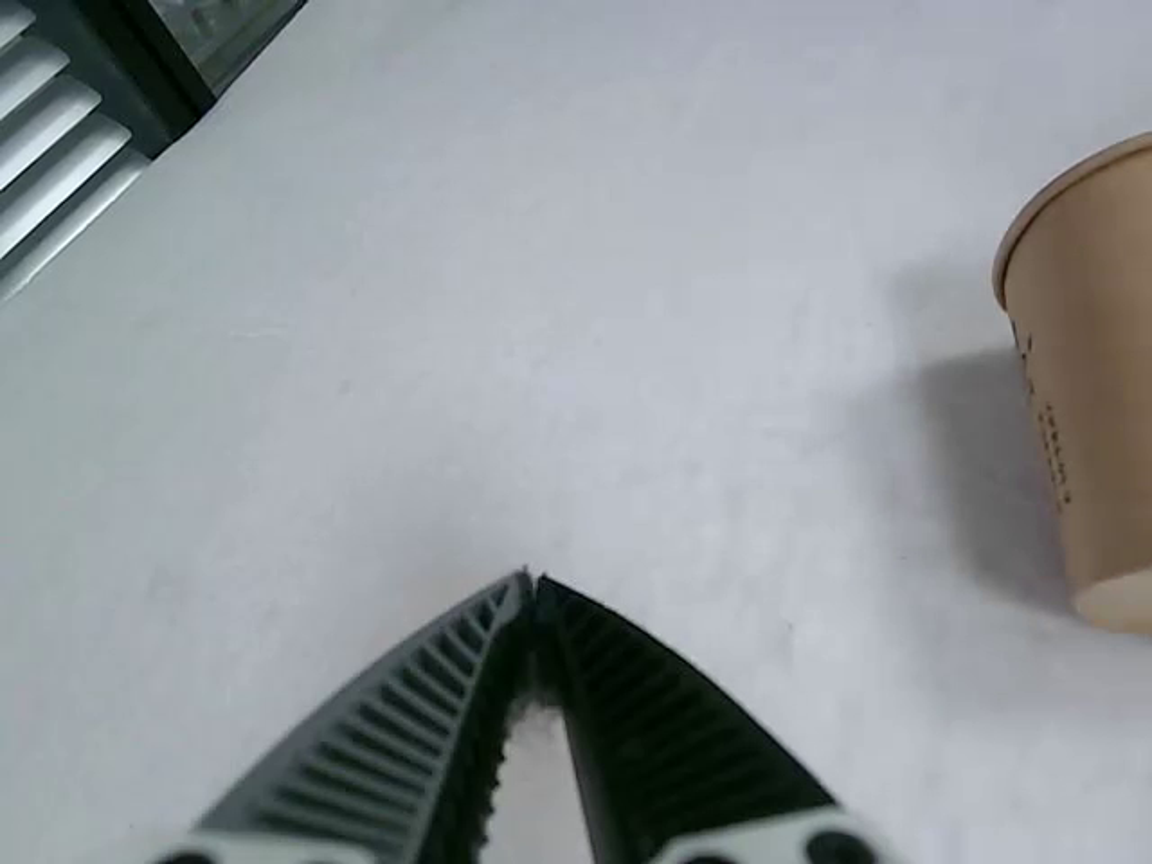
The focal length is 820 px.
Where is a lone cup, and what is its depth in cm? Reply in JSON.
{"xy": [1089, 378], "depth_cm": 14.7}
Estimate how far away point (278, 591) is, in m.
0.213
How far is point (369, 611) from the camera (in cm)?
20.3
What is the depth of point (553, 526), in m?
0.203
